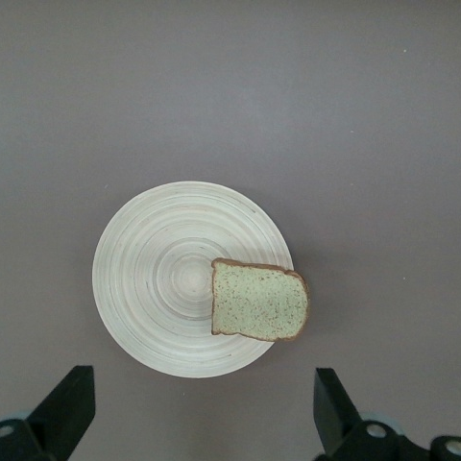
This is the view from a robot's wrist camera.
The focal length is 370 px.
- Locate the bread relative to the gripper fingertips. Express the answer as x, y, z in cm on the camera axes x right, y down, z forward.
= (5.6, 3.1, 36.6)
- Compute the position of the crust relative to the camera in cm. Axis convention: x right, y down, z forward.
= (-1.5, 3.7, 55.2)
